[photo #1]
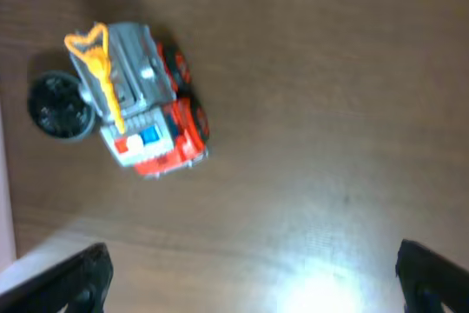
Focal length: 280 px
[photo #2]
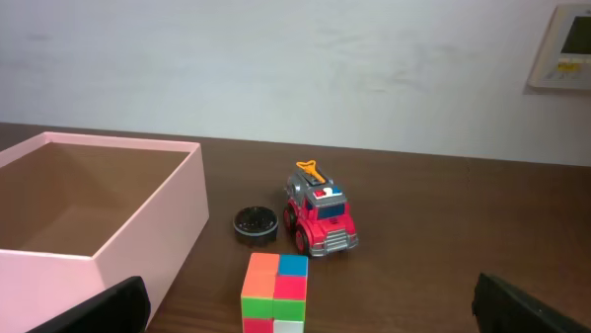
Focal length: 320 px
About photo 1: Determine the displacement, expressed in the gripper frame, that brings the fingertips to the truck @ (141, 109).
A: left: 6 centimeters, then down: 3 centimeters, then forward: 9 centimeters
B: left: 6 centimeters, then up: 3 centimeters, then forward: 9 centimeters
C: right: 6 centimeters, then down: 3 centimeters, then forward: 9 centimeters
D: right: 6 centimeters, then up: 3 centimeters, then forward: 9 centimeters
B: left: 6 centimeters, then up: 3 centimeters, then forward: 9 centimeters
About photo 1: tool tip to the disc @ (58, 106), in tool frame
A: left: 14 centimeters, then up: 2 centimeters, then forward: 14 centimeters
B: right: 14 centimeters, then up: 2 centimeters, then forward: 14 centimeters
A: left: 14 centimeters, then up: 2 centimeters, then forward: 14 centimeters
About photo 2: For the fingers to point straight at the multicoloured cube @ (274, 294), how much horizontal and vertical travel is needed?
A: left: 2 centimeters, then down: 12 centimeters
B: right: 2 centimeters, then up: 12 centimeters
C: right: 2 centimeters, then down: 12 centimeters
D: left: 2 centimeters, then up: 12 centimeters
A: left: 2 centimeters, then down: 12 centimeters
